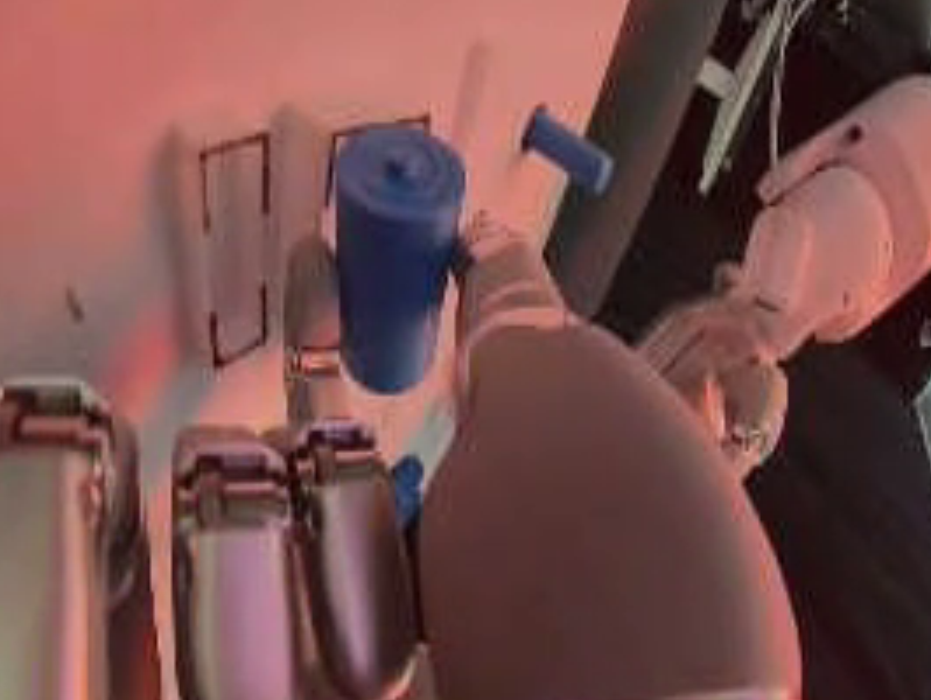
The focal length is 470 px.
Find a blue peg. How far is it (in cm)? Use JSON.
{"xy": [568, 148], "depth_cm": 20.4}
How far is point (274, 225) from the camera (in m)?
0.121
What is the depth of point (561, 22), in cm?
20.0
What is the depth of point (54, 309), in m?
0.094
